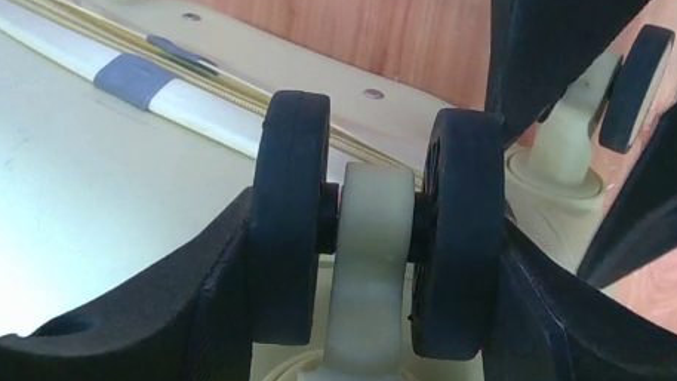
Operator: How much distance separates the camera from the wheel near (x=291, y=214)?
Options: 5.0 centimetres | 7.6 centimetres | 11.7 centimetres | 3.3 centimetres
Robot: 11.7 centimetres
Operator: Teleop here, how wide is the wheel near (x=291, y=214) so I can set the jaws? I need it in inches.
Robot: 0.5 inches
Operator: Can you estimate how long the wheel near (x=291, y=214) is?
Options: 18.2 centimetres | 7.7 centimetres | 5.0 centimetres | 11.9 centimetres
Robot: 5.0 centimetres
